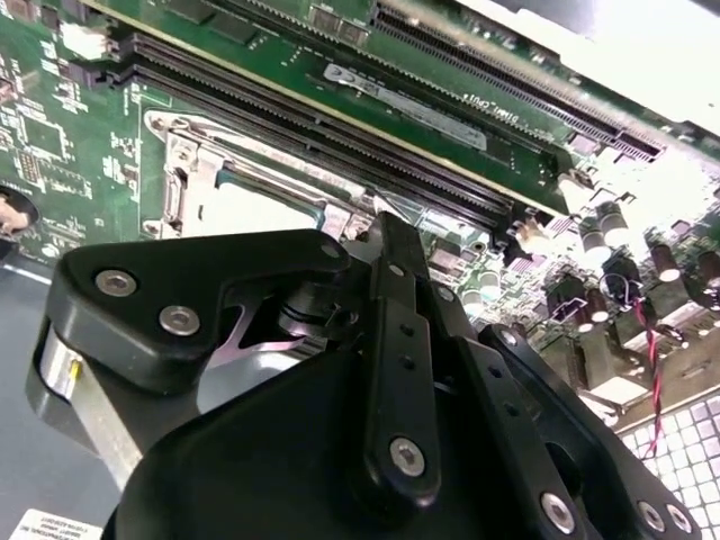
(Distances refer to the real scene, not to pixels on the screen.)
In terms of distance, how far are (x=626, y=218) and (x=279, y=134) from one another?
122mm

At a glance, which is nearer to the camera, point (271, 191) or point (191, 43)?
point (191, 43)

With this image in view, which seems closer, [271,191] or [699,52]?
[699,52]

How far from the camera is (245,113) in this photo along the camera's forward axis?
14.6cm

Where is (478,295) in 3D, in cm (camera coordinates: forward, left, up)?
(18.6, -5.0, -1.2)

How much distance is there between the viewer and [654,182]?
0.141 metres

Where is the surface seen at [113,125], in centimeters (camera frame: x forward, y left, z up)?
(16.4, 9.1, 5.2)

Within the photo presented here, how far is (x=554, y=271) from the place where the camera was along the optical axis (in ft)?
0.573

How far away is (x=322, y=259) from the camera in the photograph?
4.41 inches

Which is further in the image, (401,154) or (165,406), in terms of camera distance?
(401,154)

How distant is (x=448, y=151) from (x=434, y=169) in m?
0.032

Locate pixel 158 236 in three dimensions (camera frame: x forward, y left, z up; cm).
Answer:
(20.2, 9.1, 1.3)

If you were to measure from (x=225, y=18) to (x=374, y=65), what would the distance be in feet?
0.139

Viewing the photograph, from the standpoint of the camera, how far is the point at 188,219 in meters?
0.182

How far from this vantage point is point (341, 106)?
0.360 feet

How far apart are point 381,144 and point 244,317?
0.244ft

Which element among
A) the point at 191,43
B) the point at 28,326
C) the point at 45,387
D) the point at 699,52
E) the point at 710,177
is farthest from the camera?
the point at 28,326

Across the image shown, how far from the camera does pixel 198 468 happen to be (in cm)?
5.7

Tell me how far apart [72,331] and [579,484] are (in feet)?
0.333

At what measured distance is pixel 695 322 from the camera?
0.158 meters

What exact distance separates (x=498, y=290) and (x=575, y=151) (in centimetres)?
6.0

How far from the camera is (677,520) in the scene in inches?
3.24

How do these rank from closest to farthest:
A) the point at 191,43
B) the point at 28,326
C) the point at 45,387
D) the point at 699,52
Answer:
1. the point at 699,52
2. the point at 45,387
3. the point at 191,43
4. the point at 28,326
